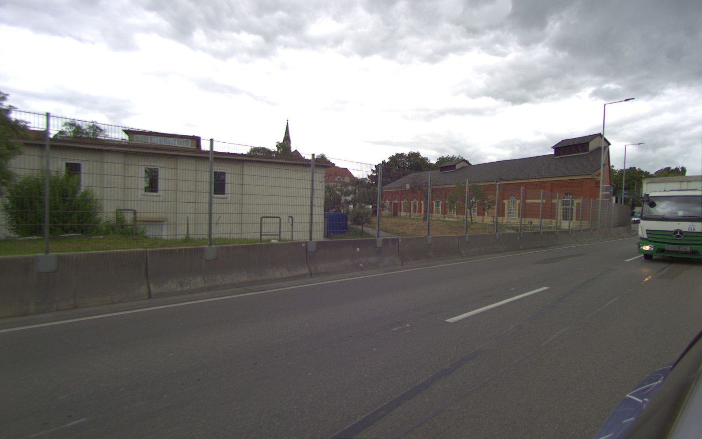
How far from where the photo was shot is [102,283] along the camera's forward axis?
234 inches

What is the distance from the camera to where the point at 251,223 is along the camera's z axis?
74.3ft

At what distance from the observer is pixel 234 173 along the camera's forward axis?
2229cm

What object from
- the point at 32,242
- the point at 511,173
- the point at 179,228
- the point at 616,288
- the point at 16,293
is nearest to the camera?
the point at 16,293

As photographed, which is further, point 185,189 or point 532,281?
point 185,189

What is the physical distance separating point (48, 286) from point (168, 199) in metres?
16.6

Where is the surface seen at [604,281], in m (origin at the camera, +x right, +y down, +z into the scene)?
(6.07, 1.51, 8.52)

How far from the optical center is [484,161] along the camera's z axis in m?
54.8

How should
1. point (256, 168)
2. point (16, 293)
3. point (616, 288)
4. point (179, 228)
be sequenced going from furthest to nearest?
point (256, 168) → point (179, 228) → point (616, 288) → point (16, 293)

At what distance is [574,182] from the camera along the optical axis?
34396 millimetres

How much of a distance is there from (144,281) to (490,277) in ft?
24.6

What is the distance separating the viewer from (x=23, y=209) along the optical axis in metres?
10.8

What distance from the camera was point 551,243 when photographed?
1929 centimetres

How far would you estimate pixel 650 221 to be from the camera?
13.1m

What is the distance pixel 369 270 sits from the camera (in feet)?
31.6

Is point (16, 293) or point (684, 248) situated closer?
point (16, 293)

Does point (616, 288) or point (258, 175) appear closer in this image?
point (616, 288)

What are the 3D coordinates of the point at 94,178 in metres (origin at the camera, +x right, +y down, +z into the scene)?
(-13.62, -1.92, 19.60)

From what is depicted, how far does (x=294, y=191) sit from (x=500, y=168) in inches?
1316

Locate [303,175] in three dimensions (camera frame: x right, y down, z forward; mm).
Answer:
(-2817, -2544, 23765)

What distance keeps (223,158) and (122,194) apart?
5.73m

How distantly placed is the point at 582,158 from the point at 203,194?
36227 millimetres

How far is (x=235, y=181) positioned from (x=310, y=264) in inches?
596
